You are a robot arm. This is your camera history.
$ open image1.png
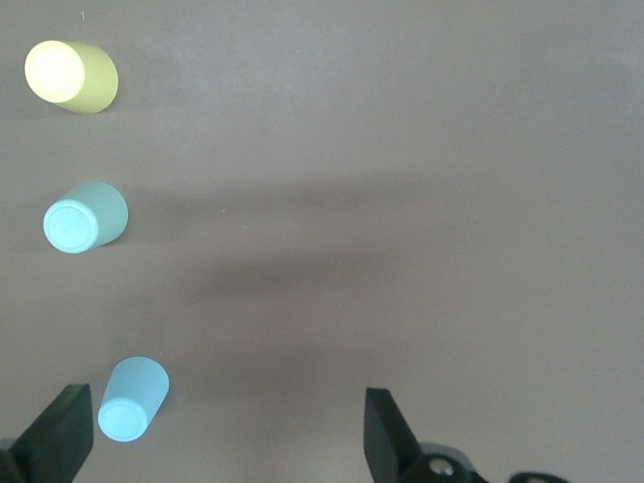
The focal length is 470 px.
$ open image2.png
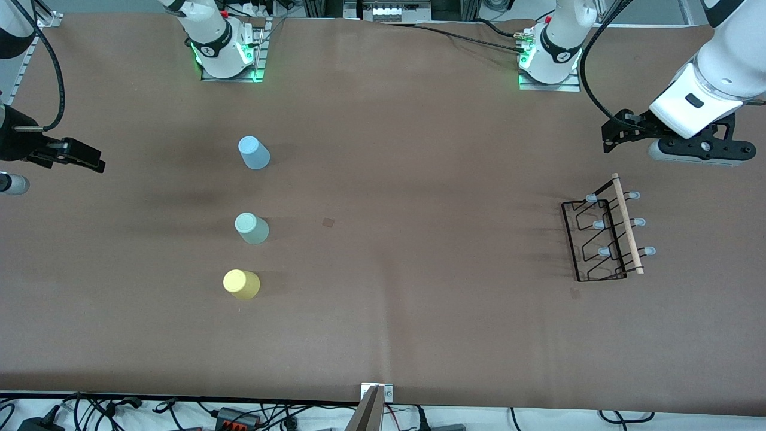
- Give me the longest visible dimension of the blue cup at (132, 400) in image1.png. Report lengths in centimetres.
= 10.3
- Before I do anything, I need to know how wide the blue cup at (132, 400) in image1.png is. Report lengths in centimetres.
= 6.7
